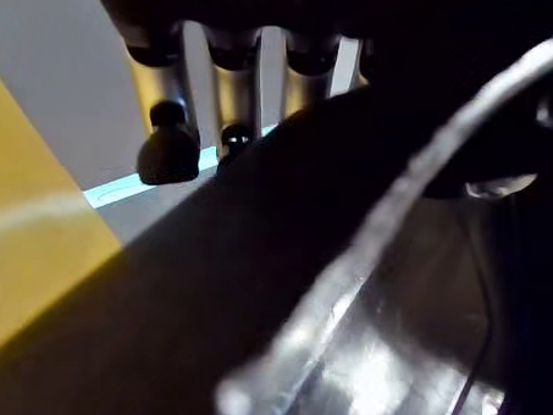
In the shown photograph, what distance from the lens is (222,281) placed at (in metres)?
0.073

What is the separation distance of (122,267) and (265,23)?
54 millimetres

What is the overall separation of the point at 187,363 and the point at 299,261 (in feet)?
0.091

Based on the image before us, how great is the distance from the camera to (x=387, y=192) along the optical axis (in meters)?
0.077

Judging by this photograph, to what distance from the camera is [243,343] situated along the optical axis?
0.216ft

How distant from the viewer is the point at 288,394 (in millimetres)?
100

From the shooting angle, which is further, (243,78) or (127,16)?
(243,78)

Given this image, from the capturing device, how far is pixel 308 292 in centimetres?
9.3

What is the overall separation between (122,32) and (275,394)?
0.280 ft

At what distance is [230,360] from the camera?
64 mm

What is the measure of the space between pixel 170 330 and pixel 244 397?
0.019 meters

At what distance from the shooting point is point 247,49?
0.122 metres

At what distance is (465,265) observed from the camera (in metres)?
0.195

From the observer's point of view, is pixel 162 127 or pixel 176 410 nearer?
pixel 176 410

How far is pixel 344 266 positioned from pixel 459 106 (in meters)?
0.035

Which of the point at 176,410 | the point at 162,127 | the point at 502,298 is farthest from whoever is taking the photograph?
the point at 502,298

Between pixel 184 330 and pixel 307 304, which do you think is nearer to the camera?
pixel 184 330

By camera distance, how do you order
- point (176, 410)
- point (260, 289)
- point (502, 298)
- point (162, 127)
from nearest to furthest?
point (176, 410)
point (260, 289)
point (162, 127)
point (502, 298)

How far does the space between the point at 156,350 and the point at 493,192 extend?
0.072 m

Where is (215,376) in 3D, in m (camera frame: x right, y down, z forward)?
(-0.011, 0.029, 0.063)

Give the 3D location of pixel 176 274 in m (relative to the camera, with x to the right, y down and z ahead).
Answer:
(-0.020, 0.013, 0.075)

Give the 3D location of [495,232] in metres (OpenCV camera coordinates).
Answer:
(0.107, 0.013, 0.190)

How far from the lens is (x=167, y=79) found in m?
0.106
